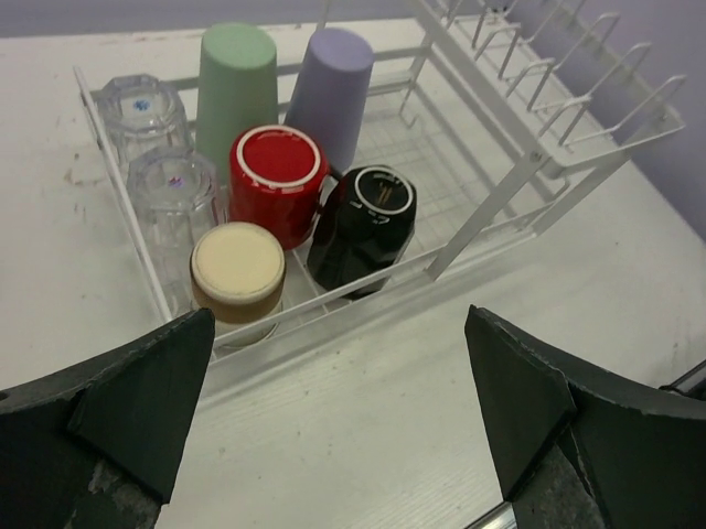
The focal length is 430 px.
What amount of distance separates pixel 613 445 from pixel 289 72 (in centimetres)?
47.2

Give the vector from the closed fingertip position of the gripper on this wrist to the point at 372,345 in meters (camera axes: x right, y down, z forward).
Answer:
(0.021, 0.055, 0.291)

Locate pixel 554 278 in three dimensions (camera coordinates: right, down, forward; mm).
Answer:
(249, 13, 549)

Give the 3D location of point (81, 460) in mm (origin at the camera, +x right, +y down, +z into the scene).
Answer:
(-51, 35, 78)

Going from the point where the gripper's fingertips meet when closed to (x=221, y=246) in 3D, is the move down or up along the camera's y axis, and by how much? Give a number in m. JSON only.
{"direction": "up", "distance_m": 0.040}

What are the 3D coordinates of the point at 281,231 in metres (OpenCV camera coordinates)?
(-0.070, -0.032, 0.384)

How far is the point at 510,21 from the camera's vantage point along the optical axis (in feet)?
2.972

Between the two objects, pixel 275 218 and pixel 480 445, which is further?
pixel 480 445

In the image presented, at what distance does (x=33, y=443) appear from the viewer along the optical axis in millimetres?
67

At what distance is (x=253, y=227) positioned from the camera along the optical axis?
31.8cm

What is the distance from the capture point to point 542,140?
269mm

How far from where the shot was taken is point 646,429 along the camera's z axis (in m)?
0.061

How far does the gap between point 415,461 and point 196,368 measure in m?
0.313

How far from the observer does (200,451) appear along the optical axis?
35.3cm

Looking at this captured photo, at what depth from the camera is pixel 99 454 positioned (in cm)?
8.4

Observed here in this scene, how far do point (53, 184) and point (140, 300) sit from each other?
162 millimetres

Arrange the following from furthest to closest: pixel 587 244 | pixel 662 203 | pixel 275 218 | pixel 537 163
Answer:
pixel 662 203 → pixel 587 244 → pixel 275 218 → pixel 537 163

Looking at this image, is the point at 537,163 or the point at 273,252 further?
the point at 273,252

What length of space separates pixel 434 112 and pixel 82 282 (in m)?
0.477

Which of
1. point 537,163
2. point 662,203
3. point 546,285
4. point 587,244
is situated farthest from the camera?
point 662,203

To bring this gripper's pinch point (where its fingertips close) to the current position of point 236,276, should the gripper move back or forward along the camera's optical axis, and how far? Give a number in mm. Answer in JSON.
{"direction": "forward", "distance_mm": 148}

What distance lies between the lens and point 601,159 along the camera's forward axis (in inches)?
12.18

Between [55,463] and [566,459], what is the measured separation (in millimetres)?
93

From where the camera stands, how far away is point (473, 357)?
14.6 cm

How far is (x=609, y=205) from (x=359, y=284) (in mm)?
491

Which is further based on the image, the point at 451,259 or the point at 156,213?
the point at 451,259

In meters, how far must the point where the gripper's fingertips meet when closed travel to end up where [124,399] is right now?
0.071
